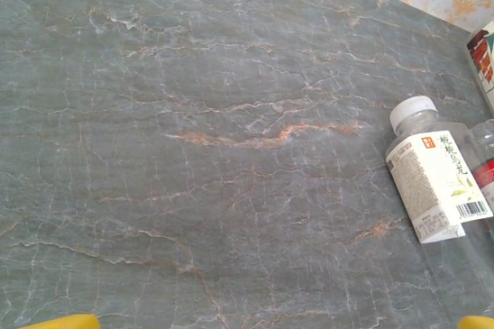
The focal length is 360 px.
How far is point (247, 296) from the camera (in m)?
0.235
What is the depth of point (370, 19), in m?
0.422
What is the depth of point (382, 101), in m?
0.364
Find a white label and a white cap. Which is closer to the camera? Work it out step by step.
White label: at (438, 189), depth ≈ 27.1 cm
White cap: at (416, 104), depth ≈ 31.5 cm
Comparison: 27.1 < 31.5
Answer: white label
